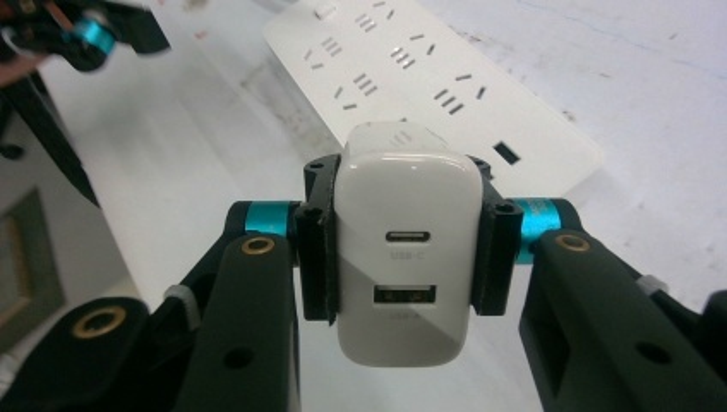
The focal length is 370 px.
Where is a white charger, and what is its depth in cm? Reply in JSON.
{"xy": [407, 191], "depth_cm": 8.3}
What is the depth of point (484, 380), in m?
0.15
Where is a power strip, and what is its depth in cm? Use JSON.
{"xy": [383, 66], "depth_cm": 20.8}
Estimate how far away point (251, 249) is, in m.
0.08
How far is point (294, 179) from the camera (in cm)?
23.1
